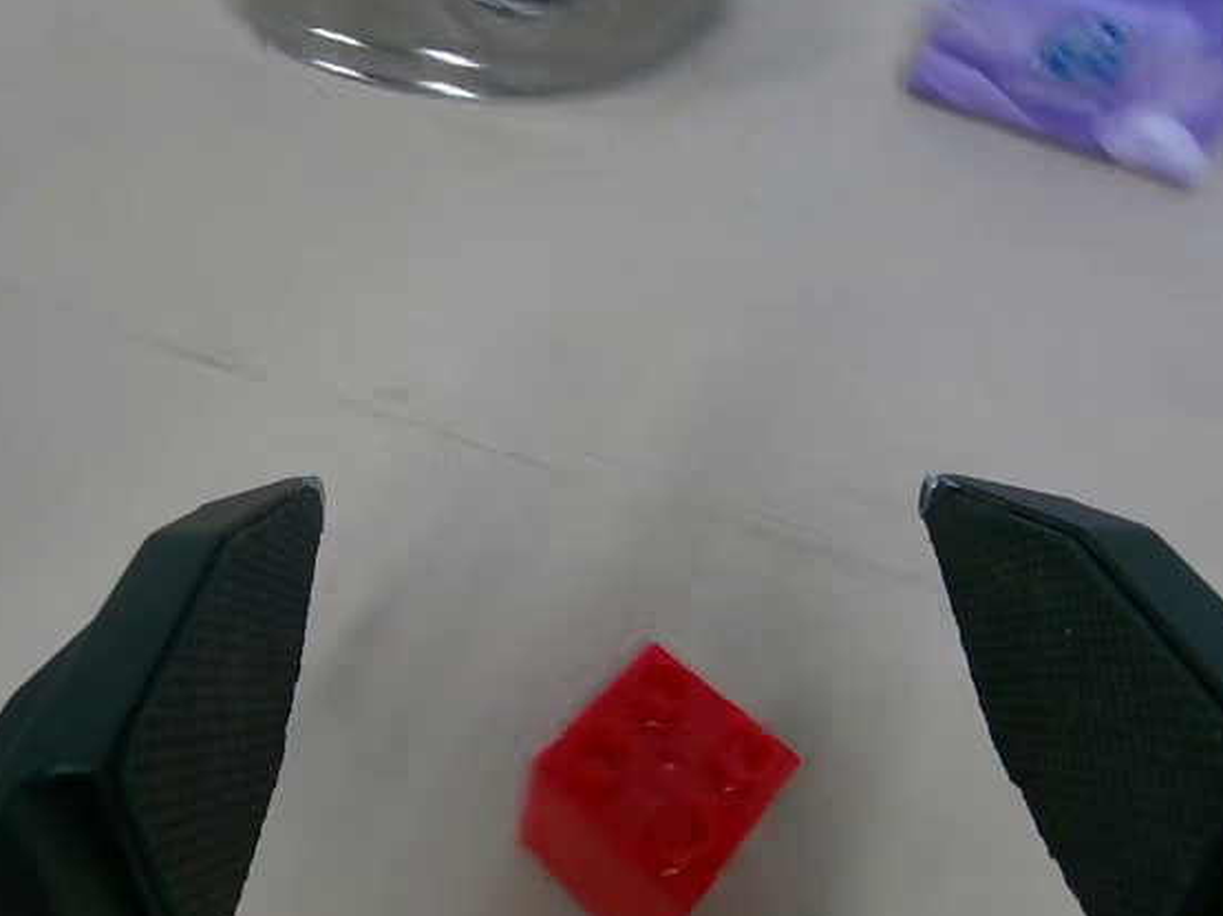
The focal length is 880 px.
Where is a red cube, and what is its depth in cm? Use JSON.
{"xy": [663, 789], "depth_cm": 12.5}
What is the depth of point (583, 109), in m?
0.349
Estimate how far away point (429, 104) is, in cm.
34.3
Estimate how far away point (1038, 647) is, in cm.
7.9
